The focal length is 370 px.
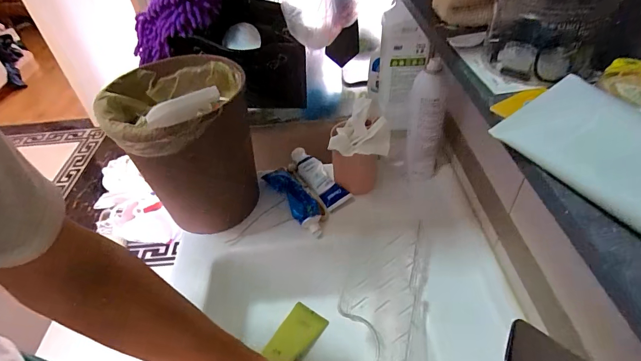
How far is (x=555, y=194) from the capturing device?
0.20 meters

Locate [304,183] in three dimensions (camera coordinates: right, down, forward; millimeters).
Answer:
(-30, 5, 690)

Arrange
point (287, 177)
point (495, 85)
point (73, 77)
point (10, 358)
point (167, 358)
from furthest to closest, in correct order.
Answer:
point (73, 77), point (287, 177), point (10, 358), point (167, 358), point (495, 85)

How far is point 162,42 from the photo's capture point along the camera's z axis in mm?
616

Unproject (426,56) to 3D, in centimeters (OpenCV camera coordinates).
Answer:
(17.2, -20.1, 59.4)

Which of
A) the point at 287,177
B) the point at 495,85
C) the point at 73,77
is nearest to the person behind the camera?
the point at 495,85

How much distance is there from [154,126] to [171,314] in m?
0.23

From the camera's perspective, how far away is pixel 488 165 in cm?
61.7

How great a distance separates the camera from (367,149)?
572mm

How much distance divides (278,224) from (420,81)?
0.34 m

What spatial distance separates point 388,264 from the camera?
0.56 meters

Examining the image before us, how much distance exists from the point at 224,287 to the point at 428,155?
17.28 inches

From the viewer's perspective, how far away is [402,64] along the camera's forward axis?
2.030 ft

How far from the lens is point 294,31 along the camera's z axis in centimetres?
55.6

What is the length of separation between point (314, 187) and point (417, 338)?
302 mm

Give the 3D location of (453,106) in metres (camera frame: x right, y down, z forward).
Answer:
(0.222, -0.123, 0.611)

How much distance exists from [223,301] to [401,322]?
321 mm

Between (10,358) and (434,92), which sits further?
(434,92)

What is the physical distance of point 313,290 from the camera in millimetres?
663

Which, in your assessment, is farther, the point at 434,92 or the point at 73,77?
the point at 73,77

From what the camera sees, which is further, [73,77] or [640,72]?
[73,77]

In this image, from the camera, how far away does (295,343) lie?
64.5 centimetres

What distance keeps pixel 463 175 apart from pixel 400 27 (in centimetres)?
28.1
